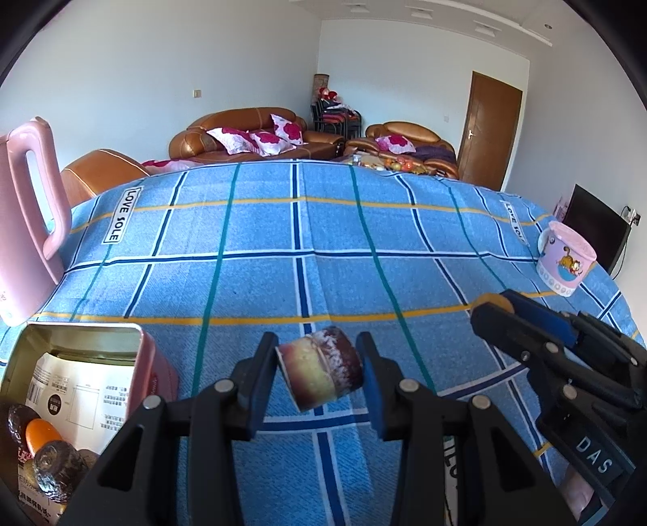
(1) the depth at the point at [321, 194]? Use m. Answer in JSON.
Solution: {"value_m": 0.29}
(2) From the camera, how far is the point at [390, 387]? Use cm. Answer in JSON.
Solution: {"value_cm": 8}
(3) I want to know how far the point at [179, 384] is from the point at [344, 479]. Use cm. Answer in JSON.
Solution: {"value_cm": 12}
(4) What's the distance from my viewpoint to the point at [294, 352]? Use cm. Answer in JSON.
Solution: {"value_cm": 10}
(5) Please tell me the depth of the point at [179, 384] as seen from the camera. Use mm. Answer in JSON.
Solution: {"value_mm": 134}
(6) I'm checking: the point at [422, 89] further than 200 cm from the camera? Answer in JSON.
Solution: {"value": true}
